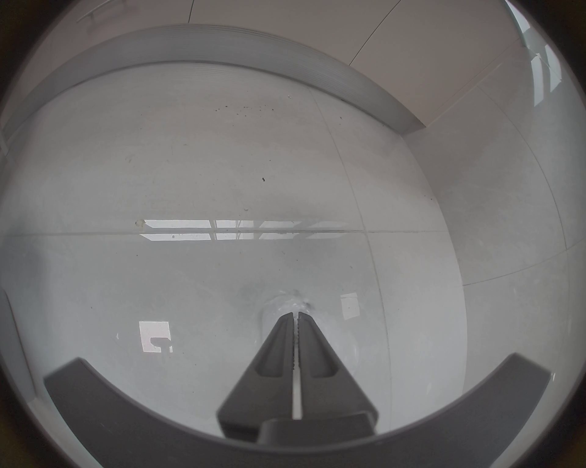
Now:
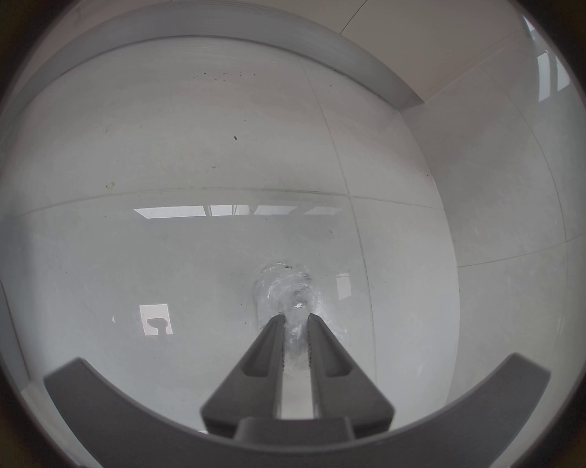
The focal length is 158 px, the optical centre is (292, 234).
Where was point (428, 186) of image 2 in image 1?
[433, 209]
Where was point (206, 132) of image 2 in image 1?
[234, 172]
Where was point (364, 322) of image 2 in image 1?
[381, 347]
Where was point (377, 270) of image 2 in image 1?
[391, 298]
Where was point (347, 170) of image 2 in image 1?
[362, 205]
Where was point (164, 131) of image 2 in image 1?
[191, 167]
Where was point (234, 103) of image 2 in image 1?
[257, 140]
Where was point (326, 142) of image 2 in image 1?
[342, 178]
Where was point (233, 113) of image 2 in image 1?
[257, 151]
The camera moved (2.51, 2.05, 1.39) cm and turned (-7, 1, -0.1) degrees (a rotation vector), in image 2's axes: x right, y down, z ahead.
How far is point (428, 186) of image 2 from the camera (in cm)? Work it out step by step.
Same point in image 1: (433, 209)
Lens distortion: too large to triangulate
Estimated depth ≈ 38.5 cm
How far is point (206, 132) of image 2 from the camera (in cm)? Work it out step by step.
Same point in image 1: (234, 172)
Lens distortion: too large to triangulate
Estimated depth ≈ 13.9 cm
